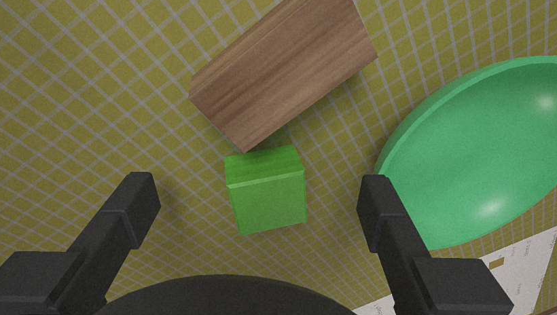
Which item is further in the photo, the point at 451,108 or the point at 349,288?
the point at 349,288

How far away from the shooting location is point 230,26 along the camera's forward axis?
11.6 cm

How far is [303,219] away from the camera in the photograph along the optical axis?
0.152m

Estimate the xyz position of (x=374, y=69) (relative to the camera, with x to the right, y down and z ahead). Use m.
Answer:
(0.047, -0.043, 0.140)

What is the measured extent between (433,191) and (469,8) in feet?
0.369

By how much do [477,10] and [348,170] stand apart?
3.92 inches

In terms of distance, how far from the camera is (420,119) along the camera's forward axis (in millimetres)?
124

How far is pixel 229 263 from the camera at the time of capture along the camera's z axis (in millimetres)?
203

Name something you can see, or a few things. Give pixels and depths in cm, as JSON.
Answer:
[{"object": "block", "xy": [266, 189], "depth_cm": 13.5}, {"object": "bowl", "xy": [479, 150], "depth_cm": 18.1}]

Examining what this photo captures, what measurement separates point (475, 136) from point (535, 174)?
4.6cm

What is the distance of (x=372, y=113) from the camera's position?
0.154 m

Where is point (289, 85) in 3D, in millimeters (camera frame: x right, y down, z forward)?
(4, -27, 108)

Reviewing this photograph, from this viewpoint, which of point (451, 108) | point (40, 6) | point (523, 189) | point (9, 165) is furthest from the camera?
point (523, 189)

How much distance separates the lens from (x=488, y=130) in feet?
0.566

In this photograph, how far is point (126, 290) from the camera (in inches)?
7.80

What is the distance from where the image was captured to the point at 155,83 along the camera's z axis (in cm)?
12.3

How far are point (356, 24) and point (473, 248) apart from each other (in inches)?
9.92
